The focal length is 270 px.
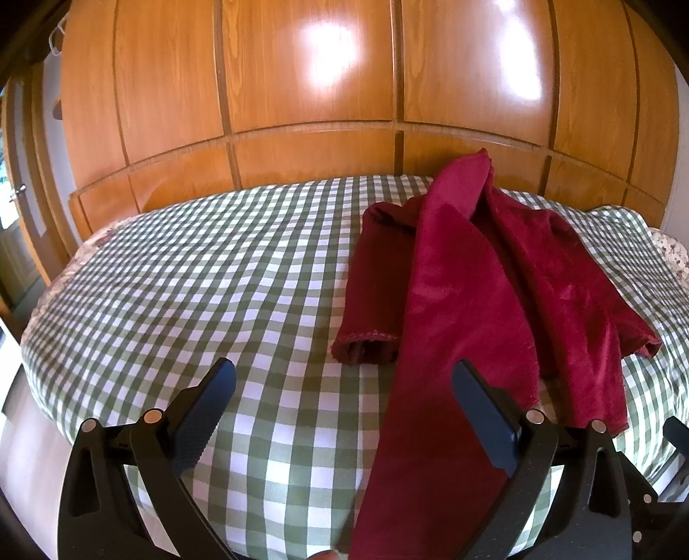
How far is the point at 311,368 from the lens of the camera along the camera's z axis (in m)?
0.206

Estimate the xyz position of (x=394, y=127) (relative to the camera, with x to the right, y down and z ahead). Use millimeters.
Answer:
(112, -378, 525)

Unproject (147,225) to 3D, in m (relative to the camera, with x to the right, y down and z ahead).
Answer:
(-0.473, -0.155, 0.490)

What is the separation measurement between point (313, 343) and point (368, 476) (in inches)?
4.81

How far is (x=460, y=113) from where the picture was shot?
1.582ft

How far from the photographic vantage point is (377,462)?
5.06 inches

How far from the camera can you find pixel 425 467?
124 millimetres

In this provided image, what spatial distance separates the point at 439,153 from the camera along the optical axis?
21.90 inches

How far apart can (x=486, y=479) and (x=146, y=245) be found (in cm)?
60.4

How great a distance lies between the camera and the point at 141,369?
0.657 feet

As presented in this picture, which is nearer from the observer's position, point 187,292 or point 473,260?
point 473,260

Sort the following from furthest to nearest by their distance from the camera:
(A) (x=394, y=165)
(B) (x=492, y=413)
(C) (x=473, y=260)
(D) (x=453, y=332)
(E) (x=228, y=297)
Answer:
(A) (x=394, y=165) → (E) (x=228, y=297) → (C) (x=473, y=260) → (D) (x=453, y=332) → (B) (x=492, y=413)

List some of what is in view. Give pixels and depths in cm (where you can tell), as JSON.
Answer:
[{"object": "door", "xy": [22, 223]}, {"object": "dark red long-sleeved garment", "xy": [474, 276], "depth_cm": 20.6}, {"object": "green-and-white checked bed", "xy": [215, 280], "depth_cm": 31.0}, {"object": "tall wooden wardrobe", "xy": [345, 86], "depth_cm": 46.4}]

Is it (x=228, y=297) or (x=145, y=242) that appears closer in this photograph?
(x=228, y=297)

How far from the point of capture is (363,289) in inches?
10.08

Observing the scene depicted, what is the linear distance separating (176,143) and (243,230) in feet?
1.293

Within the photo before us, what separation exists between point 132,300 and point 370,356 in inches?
13.06

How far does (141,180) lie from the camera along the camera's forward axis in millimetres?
574
